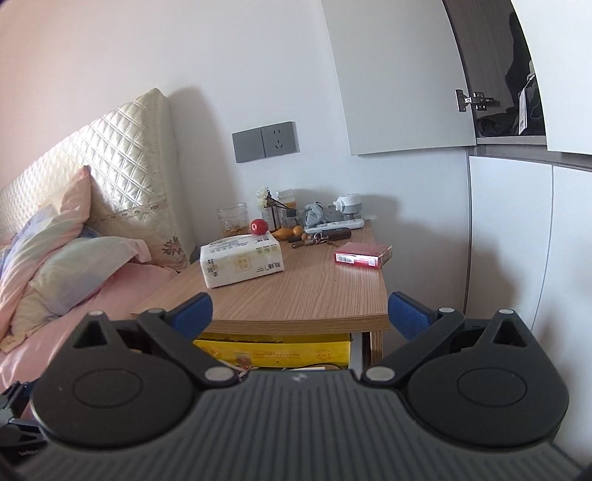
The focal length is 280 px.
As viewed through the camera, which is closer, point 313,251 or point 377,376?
point 377,376

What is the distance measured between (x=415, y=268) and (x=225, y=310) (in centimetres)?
59.4

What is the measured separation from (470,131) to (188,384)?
0.781 m

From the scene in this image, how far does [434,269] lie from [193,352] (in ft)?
2.667

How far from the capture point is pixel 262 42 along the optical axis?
646mm

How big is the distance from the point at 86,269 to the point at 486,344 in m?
0.668

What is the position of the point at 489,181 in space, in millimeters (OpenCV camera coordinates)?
(454, -113, 540)

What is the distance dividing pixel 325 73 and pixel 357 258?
51.1 centimetres

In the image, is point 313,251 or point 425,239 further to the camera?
point 425,239

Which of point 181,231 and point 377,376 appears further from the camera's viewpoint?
point 181,231

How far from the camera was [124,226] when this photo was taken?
69.9cm

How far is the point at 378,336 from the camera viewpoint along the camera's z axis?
336 mm

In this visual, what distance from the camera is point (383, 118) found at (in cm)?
64.0

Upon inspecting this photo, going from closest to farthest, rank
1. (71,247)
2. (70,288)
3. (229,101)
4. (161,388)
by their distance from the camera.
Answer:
(161,388), (70,288), (71,247), (229,101)

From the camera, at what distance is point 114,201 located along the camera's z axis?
2.271ft

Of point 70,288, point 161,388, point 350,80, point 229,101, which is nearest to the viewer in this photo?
point 161,388

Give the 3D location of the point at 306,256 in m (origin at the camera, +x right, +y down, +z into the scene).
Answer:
(0.013, 0.053, 0.531)

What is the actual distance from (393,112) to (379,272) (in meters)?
0.443

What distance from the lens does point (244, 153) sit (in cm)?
74.3

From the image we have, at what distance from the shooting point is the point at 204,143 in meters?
0.753

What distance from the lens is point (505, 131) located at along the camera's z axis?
18.91 inches

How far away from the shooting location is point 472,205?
66.0 centimetres

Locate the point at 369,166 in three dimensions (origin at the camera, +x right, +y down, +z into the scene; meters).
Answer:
(0.184, -0.165, 0.702)
